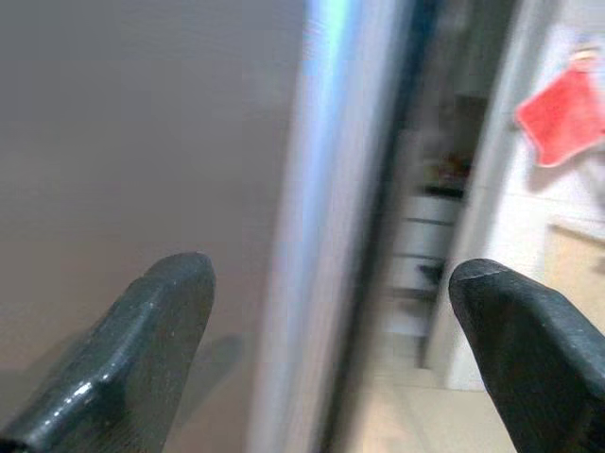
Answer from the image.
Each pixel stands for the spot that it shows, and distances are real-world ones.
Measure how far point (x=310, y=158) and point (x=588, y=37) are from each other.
Measured in 3D, the distance from point (x=310, y=158) to point (x=588, y=37) is 1.324 m.

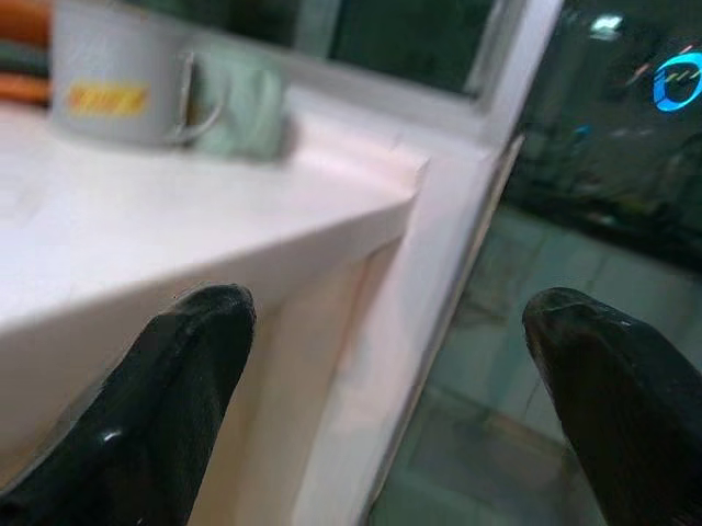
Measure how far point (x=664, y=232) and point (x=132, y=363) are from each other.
Measured in 3D, the distance from point (x=664, y=232) to point (x=132, y=363) is 1.008 m.

